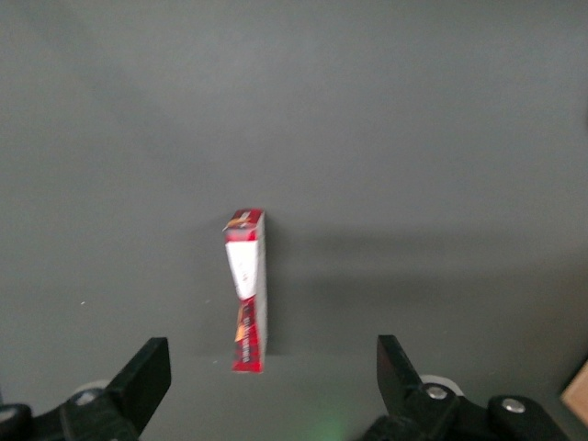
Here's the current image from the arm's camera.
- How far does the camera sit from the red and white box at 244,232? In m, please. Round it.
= 0.44
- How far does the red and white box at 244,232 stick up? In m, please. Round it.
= 0.10
